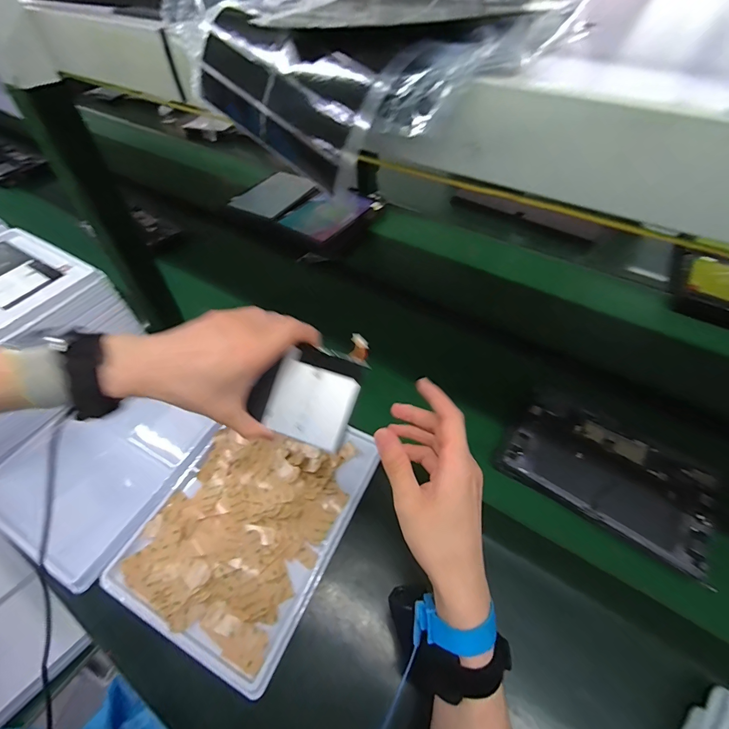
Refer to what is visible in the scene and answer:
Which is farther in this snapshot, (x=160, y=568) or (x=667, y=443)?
(x=667, y=443)

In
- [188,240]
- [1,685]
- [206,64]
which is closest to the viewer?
[206,64]

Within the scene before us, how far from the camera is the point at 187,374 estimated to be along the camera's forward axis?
0.288 m

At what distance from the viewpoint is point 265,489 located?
50.0 centimetres

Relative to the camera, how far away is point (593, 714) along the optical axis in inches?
14.69

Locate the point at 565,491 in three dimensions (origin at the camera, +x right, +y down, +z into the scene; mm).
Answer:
(277, 175, 505)

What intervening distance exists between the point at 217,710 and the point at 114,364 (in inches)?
16.07

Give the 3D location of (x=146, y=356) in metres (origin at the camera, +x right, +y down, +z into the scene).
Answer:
(-0.167, -0.006, 0.279)

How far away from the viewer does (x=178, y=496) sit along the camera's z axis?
0.514 metres

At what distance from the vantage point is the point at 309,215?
3.102 feet

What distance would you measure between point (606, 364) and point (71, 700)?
1.209m

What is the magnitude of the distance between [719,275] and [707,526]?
1.983 feet

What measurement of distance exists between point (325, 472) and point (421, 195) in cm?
85.9

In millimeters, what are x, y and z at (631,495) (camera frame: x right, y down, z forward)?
(368, 181, 504)

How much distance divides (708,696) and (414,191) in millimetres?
1099

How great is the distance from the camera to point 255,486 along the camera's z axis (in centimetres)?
50.0

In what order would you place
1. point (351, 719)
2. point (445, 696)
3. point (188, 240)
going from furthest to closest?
point (188, 240) > point (351, 719) > point (445, 696)

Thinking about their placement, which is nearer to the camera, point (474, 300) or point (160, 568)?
point (160, 568)

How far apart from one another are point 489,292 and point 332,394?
2.064 ft

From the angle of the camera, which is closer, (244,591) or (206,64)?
(206,64)

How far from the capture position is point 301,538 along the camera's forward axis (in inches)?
18.57

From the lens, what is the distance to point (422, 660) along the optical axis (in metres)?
0.304

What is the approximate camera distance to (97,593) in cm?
45.7
